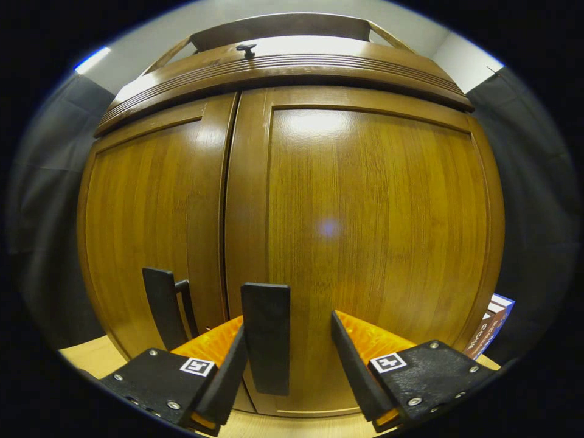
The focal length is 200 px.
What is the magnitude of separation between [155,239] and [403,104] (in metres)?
0.243

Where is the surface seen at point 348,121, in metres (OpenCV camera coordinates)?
(0.044, -0.085, 0.128)

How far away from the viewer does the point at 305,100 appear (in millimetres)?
129

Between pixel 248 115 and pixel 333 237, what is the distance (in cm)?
12.5

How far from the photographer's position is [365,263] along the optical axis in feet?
0.392

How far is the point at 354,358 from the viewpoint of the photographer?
0.224ft

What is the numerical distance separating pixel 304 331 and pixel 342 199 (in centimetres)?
10.9

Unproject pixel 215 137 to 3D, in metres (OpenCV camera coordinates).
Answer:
(-0.060, -0.074, 0.134)

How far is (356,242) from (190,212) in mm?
119

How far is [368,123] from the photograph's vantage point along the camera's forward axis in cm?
12.6

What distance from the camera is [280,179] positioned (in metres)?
0.128

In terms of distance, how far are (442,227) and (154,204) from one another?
23.1 cm

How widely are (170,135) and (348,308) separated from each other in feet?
0.727

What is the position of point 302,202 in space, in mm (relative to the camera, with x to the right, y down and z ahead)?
(7, -12, 125)

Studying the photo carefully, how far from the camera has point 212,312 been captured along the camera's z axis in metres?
0.120

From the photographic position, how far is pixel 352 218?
12.2 cm

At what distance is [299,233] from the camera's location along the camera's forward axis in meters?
0.124

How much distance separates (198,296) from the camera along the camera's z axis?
0.400ft
